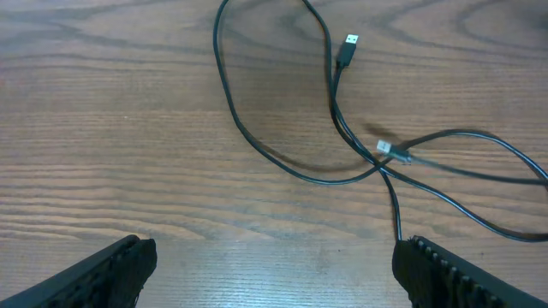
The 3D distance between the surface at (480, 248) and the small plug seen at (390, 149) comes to 14 centimeters.
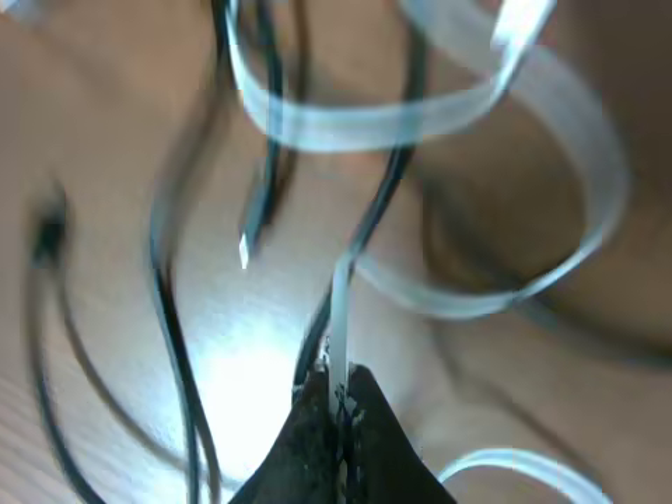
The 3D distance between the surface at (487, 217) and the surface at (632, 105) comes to 6 centimeters.
